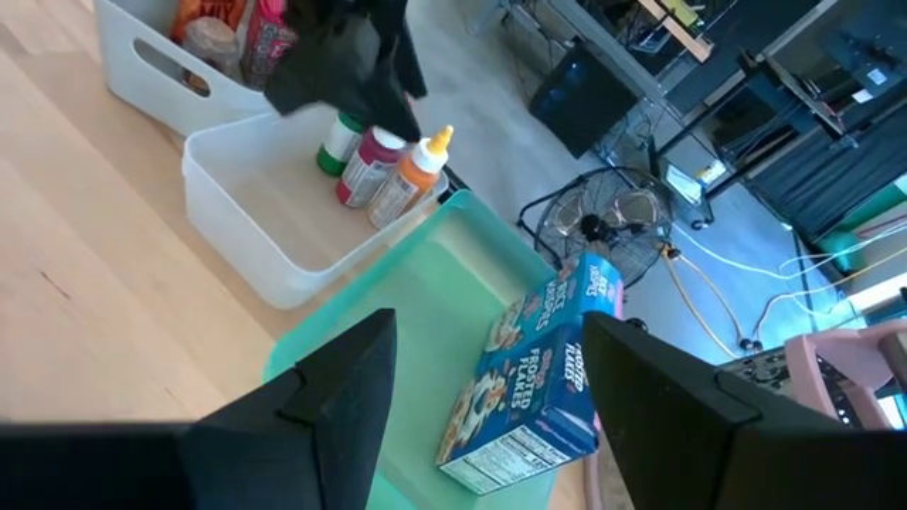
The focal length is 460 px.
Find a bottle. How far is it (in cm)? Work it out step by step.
Position in the image: (417, 174)
Endpoints: (399, 163), (426, 190)
Span in the image = √((426 − 399)² + (190 − 163)²) = 38 px
Physical span ≈ 3.2 cm
Depth = focal length × physical span / span in the image = 460 × 3.2 / 38 = 38.7 cm
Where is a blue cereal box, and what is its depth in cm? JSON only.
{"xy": [520, 429], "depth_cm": 26.6}
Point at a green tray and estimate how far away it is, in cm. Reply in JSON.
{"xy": [461, 268], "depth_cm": 45.9}
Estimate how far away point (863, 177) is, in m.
3.901
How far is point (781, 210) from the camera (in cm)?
426.3
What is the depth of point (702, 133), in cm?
357.8
